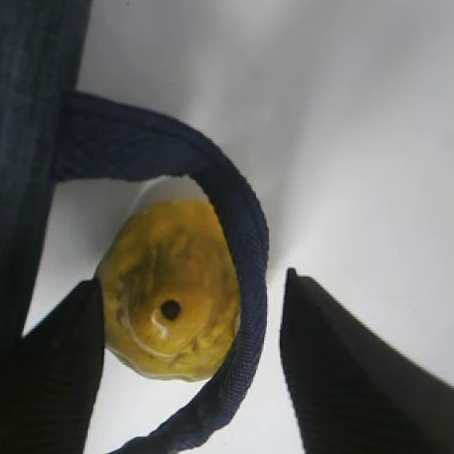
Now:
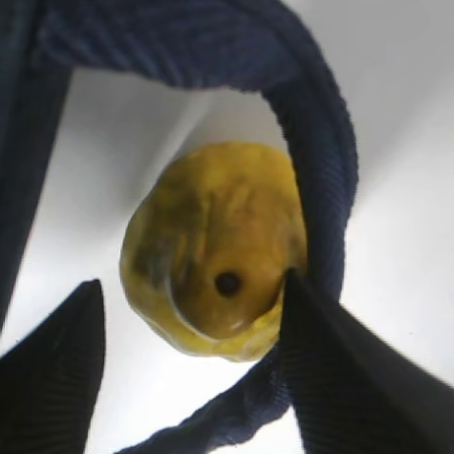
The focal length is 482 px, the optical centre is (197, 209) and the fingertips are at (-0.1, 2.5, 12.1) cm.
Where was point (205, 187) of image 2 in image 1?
[153, 238]
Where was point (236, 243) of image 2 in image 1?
[177, 279]
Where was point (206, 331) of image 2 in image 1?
[158, 348]
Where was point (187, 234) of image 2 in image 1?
[140, 276]
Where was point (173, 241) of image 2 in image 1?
[130, 282]
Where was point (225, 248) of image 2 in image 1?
[168, 283]
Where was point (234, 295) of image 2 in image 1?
[177, 318]
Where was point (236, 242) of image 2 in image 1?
[177, 278]
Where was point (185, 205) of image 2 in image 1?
[138, 253]
